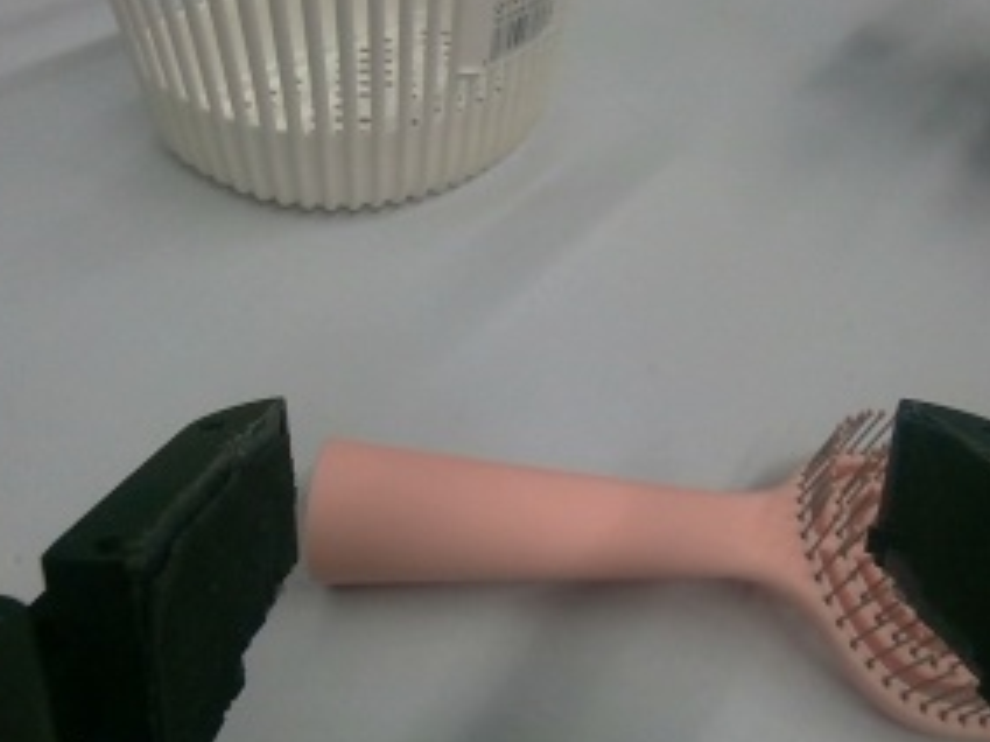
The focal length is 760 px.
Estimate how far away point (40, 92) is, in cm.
26.8
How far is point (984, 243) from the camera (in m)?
0.286
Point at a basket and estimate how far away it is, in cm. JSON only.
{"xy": [344, 85], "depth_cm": 20.6}
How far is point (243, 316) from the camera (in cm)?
21.5
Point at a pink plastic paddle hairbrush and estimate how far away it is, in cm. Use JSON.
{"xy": [421, 519], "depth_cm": 15.6}
